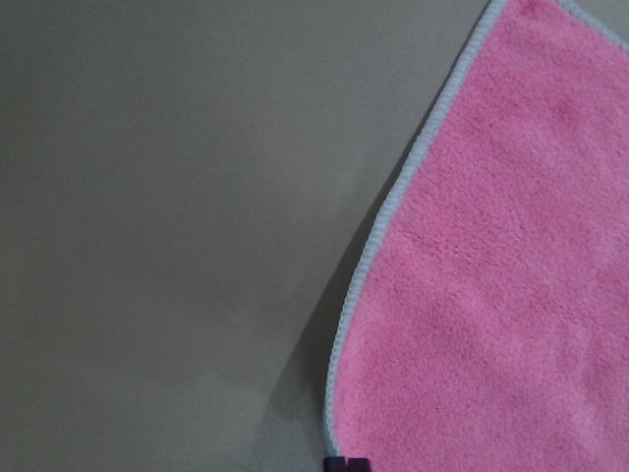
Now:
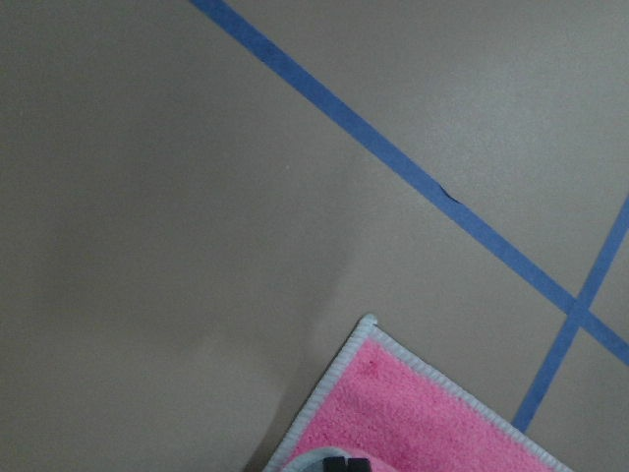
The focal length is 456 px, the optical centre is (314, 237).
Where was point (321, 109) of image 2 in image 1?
out of view
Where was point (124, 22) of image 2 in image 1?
out of view
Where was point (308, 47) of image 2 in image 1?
out of view
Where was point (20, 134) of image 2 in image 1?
out of view
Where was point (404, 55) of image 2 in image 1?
out of view
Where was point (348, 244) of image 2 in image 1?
out of view
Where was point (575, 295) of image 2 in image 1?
out of view
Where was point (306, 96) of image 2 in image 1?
out of view
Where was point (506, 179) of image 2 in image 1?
out of view
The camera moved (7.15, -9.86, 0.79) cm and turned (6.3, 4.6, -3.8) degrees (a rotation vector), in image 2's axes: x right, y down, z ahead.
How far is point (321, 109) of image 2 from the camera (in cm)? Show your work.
In image 1: out of view, so can't triangulate
Depth by eye ≈ 20.9 cm
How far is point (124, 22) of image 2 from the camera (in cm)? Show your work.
In image 1: out of view, so can't triangulate
Depth by eye ≈ 18.8 cm
